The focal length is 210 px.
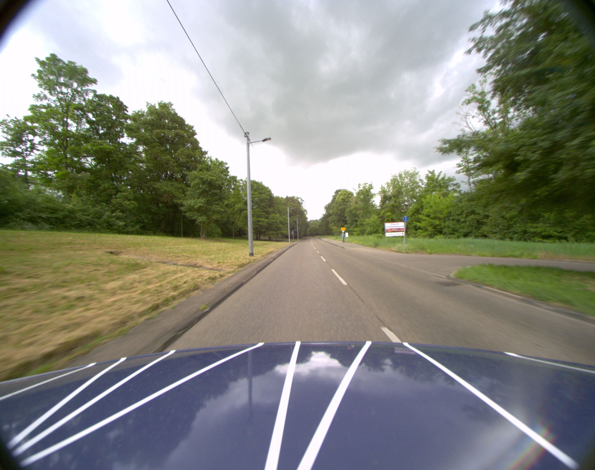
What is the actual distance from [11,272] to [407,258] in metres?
16.2

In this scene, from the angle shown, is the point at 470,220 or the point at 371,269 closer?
the point at 371,269

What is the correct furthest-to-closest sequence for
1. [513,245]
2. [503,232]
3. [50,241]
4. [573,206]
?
[503,232], [513,245], [50,241], [573,206]

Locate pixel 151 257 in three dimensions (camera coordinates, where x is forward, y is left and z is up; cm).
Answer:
(1025, 721, -98)

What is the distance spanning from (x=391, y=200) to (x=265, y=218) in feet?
114

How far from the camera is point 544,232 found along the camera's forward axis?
64.2 ft

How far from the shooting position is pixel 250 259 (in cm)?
1416

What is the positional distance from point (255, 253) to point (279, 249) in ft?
26.1

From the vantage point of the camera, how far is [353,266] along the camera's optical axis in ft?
33.7

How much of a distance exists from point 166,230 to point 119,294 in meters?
28.5

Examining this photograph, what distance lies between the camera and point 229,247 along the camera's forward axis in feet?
63.5

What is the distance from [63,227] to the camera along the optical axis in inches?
668

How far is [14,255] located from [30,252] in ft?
2.02

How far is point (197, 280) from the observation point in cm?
720

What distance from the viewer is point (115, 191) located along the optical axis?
21.5 metres

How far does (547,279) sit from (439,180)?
161ft

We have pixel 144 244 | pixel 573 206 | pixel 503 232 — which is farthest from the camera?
pixel 503 232

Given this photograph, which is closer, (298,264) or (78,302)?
(78,302)

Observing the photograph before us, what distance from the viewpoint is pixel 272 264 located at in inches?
502

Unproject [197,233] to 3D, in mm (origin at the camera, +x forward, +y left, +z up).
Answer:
(40825, 19873, 764)

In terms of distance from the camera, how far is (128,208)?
2086 centimetres

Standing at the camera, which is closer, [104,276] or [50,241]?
[104,276]

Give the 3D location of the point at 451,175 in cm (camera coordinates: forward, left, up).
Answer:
(4269, -3119, 1260)
